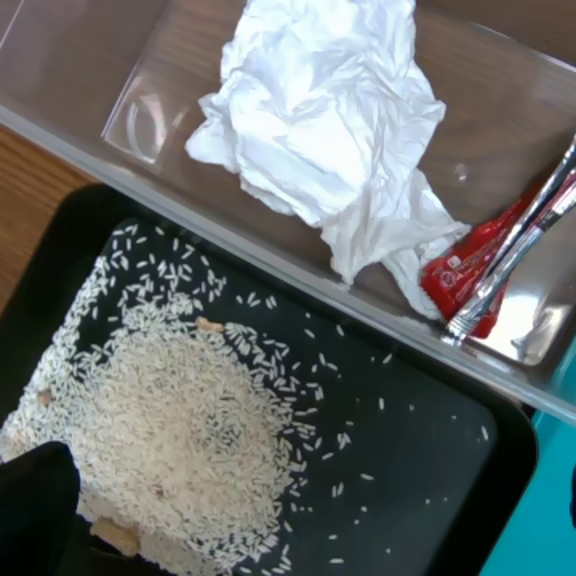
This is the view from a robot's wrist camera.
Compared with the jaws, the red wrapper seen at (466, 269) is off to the right.
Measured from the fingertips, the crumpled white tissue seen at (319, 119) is 211 mm away.
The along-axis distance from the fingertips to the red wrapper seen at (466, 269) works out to 168 mm.
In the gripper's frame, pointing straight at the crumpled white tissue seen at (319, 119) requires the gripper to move up.
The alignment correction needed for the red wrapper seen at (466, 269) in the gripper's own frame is 70 mm right and 33 mm down.
